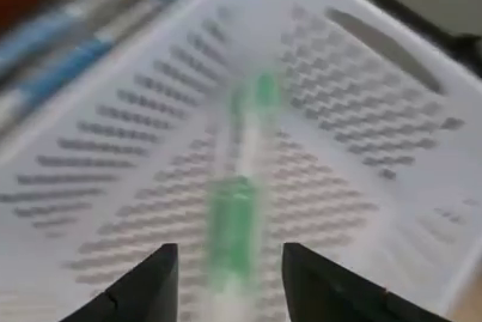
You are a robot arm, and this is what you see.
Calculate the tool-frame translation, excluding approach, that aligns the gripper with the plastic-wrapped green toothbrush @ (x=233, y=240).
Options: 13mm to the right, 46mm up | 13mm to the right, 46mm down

13mm to the right, 46mm down

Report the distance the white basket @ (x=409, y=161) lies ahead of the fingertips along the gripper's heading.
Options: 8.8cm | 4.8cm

8.8cm

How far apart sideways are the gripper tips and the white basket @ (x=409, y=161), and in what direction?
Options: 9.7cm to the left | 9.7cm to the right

9.7cm to the right

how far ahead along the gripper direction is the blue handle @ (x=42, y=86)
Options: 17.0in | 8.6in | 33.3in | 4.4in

4.4in

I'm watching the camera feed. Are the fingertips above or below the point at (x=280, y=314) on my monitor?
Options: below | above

above

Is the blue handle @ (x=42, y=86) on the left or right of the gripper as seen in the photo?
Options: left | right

left

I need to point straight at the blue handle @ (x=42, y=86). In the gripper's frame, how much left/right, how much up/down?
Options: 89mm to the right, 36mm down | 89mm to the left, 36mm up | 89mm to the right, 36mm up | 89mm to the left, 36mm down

89mm to the left, 36mm up

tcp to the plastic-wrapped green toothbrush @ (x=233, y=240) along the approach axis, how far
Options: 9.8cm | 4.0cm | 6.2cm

9.8cm

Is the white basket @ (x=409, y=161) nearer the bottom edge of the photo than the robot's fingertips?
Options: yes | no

no

